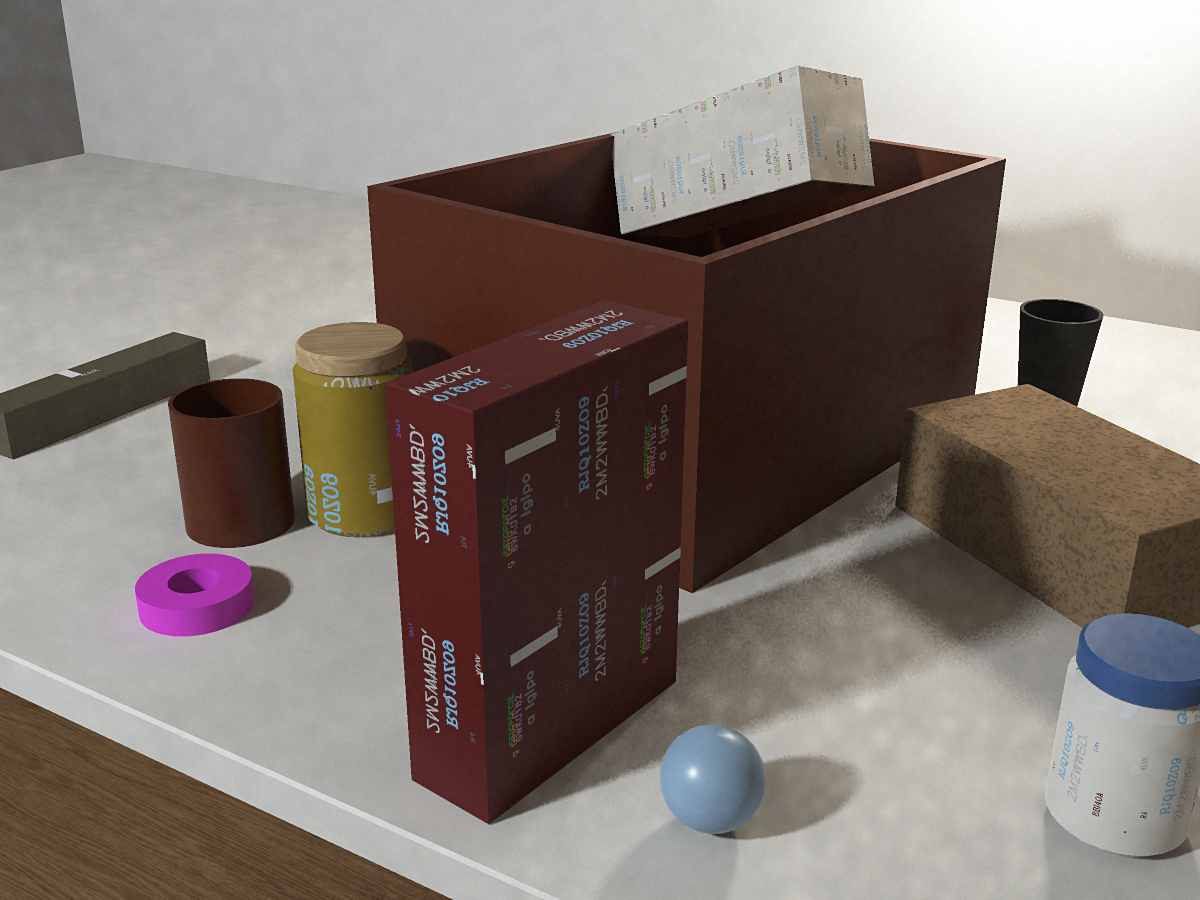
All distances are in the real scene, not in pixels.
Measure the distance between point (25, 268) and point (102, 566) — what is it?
2.538 ft

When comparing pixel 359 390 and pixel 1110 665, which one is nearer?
pixel 1110 665

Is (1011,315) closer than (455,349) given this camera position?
No

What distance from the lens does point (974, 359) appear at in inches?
43.06

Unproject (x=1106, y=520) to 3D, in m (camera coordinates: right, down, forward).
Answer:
(0.301, 0.042, 0.775)

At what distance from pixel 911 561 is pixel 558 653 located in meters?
0.333

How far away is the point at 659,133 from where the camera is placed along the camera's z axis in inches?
42.17

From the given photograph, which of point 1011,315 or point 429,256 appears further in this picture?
point 1011,315

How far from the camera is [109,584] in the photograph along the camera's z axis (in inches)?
33.56

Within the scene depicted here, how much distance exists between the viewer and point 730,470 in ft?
2.756

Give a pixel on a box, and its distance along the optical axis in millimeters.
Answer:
(744, 154), 1009 millimeters

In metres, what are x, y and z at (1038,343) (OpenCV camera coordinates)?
(0.358, -0.087, 1.065)

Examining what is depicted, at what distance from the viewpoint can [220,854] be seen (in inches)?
74.17

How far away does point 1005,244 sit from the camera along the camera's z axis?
1.398 metres

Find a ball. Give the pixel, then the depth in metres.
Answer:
[712, 779], 0.609 metres

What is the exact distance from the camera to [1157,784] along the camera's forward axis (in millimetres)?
598

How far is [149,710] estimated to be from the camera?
72.6 cm

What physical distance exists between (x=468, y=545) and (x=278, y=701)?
0.220 metres

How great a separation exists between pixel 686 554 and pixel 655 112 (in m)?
0.861
